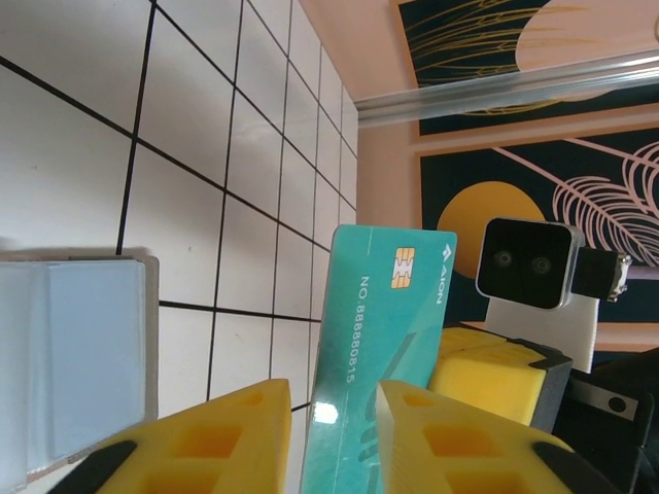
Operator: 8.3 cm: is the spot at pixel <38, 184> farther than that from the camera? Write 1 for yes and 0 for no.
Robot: 1
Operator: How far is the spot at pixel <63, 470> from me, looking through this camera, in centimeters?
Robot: 19.9 cm
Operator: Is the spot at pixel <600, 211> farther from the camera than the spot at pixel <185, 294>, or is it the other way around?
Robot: The spot at pixel <600, 211>
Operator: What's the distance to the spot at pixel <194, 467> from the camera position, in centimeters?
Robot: 5.9 cm
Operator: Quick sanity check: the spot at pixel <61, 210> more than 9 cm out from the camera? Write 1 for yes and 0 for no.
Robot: 1
